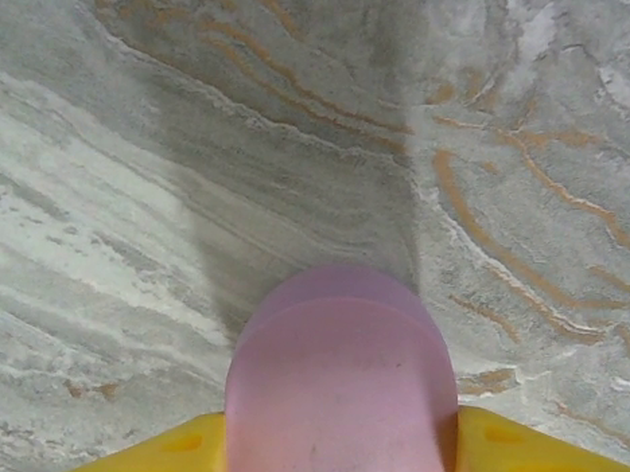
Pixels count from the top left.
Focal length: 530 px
depth to the spot at pixel (325, 420) (meters) = 0.084
camera depth of the pink charging case @ (341, 439) (meters) = 0.084
depth at the spot at pixel (387, 340) (meters) = 0.083
the spot at pixel (22, 443) depth from viewpoint (meters) = 0.122
